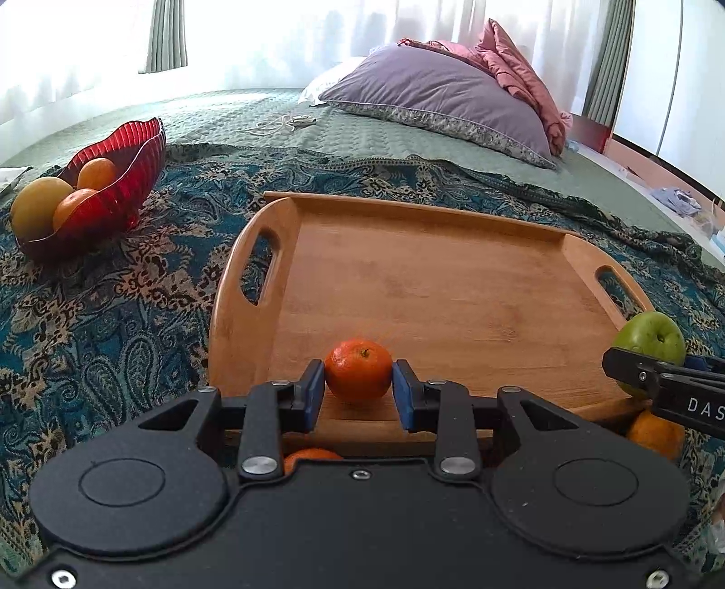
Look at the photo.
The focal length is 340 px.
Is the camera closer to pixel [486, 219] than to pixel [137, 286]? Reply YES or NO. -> NO.
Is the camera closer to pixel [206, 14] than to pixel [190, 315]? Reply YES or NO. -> NO.
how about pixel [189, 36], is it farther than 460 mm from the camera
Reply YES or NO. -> YES.
